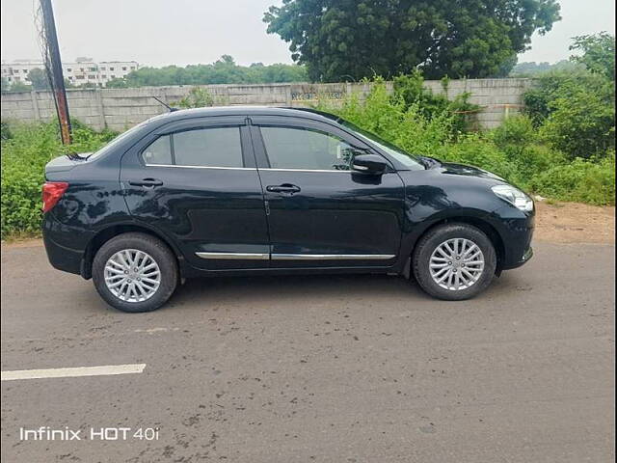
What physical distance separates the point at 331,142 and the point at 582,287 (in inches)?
104

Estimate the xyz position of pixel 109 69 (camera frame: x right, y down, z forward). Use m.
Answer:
(-5.16, -4.18, 11.75)

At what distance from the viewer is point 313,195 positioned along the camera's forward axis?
3.74m

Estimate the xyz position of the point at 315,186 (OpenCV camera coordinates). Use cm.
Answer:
(6, -37, 375)

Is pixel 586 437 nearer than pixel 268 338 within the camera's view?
Yes

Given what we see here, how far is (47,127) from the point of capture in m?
9.42

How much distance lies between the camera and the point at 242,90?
12.2 metres

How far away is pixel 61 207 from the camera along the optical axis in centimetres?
371

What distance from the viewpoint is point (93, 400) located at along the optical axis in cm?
274

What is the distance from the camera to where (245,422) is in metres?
2.52

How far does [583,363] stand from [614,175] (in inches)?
207

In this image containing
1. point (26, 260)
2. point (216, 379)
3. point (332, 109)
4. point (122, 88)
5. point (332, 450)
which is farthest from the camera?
point (122, 88)

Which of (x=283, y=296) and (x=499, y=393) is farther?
(x=283, y=296)

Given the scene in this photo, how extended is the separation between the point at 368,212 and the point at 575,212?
430 cm

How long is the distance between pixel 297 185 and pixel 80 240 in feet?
6.06

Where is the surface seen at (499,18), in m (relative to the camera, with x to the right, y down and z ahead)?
(8.63, -9.58, 20.45)

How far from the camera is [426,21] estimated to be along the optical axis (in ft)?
58.9

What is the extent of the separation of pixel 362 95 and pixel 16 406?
9928 mm

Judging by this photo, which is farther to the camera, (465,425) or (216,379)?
(216,379)

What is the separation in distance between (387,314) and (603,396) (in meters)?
1.55

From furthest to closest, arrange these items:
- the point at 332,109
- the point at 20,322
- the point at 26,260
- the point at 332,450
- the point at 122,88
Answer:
the point at 122,88
the point at 332,109
the point at 26,260
the point at 20,322
the point at 332,450

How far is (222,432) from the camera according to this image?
8.05ft

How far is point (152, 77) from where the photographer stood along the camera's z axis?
13266 mm
